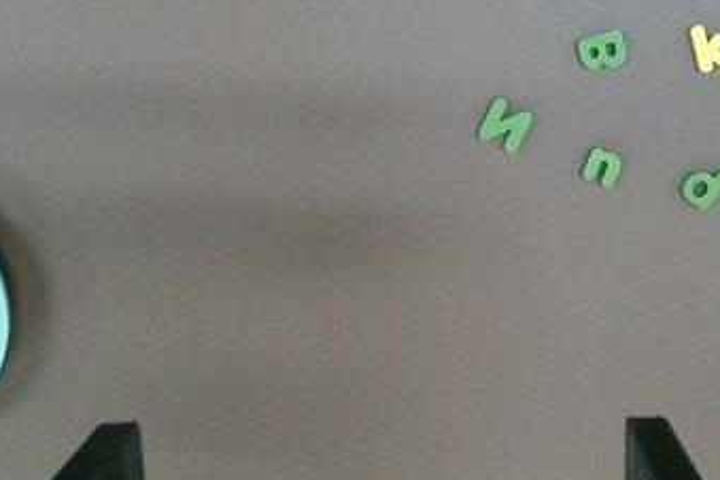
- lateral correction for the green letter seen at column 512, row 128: right
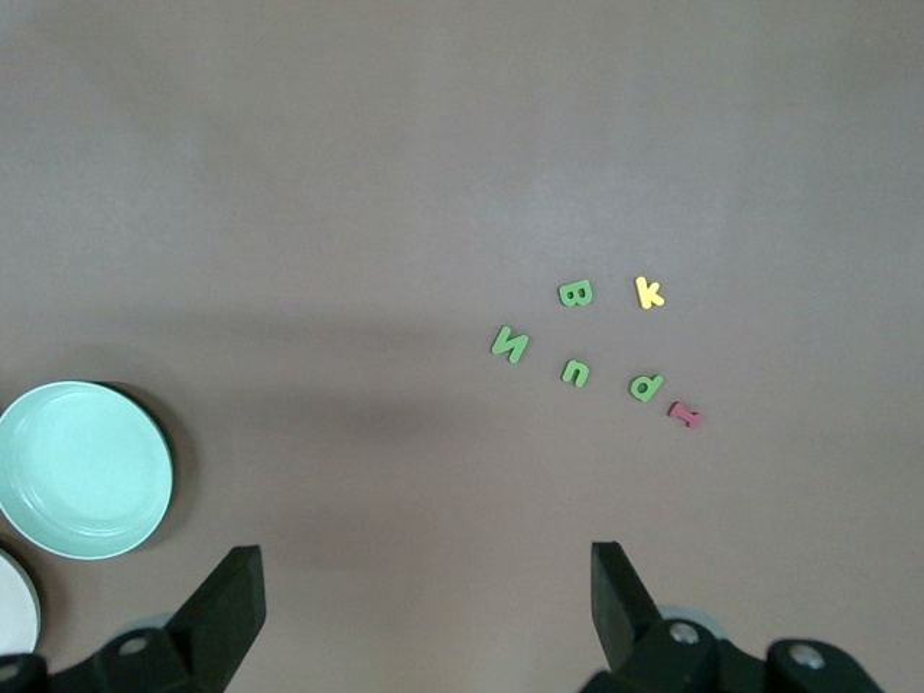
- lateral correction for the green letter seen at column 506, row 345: right
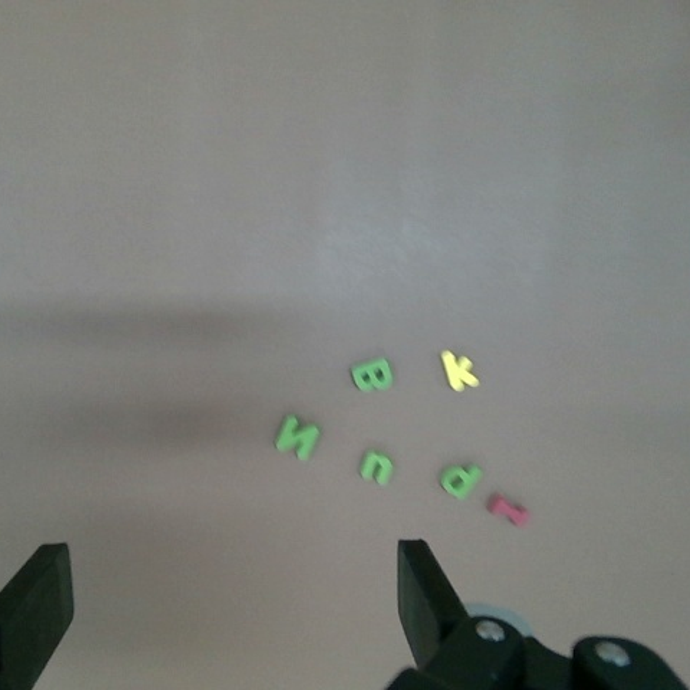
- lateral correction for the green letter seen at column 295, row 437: right
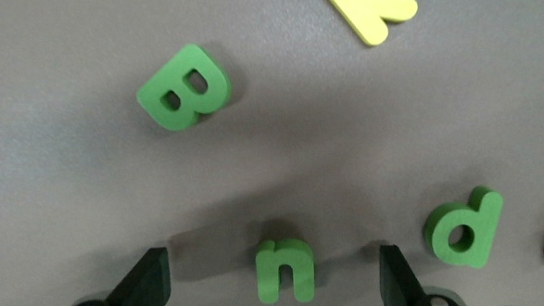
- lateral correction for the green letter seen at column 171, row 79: left
